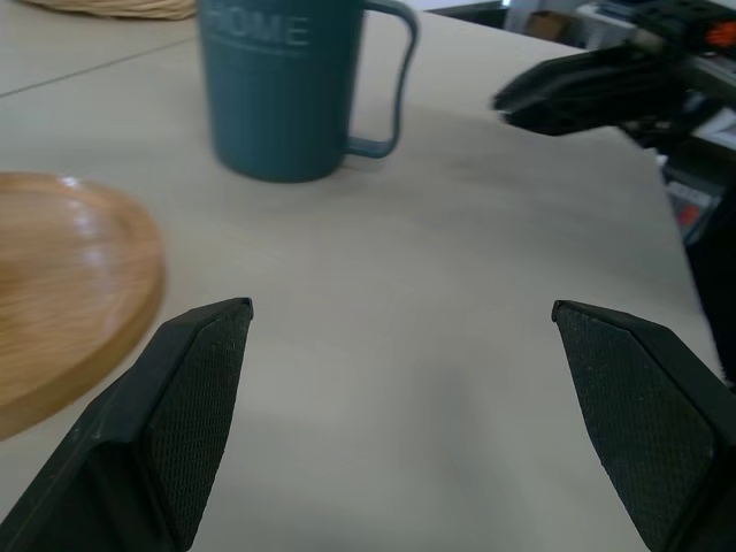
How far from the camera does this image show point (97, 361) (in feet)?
0.447

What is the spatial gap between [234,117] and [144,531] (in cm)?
19.1

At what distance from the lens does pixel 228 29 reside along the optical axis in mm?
187

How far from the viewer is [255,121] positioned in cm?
21.2

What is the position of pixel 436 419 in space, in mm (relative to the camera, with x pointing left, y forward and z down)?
(-20, 134, 42)

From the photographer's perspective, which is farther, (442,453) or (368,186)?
(368,186)

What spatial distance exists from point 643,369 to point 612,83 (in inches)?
7.72

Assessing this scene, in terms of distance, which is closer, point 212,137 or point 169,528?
point 169,528

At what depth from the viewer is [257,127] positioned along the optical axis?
214 millimetres

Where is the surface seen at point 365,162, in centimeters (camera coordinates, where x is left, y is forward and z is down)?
(0.1, 26.3, -6.6)

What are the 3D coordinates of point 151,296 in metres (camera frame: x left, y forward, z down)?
(0.075, 0.157, 0.007)

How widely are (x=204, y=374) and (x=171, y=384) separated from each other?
0.038 ft

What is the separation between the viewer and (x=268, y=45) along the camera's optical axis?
18.7 centimetres

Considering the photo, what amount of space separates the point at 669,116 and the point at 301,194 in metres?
0.193

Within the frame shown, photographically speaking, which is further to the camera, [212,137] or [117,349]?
[212,137]

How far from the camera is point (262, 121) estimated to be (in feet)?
0.695

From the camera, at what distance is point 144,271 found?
0.540 feet

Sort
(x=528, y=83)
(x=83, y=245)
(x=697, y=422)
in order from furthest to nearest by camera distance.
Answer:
1. (x=528, y=83)
2. (x=83, y=245)
3. (x=697, y=422)

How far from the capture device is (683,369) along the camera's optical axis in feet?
0.223

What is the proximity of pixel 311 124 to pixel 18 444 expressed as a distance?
0.167 m

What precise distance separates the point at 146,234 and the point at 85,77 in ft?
0.662

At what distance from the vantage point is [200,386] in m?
0.074

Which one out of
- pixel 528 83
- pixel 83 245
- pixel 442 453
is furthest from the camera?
pixel 528 83
